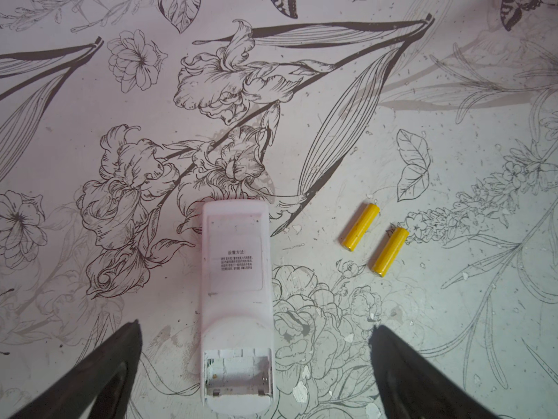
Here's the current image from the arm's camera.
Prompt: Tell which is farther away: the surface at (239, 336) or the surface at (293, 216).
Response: The surface at (293, 216), it's more distant.

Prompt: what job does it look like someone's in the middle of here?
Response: changing a remote's batteries

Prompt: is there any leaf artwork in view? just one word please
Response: yes

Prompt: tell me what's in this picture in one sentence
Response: a white remote lies face down with its battery compartment open, next to two yellow batteries on a floral-patterned surface.

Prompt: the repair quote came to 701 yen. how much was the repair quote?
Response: the repair quote was 701 yen.

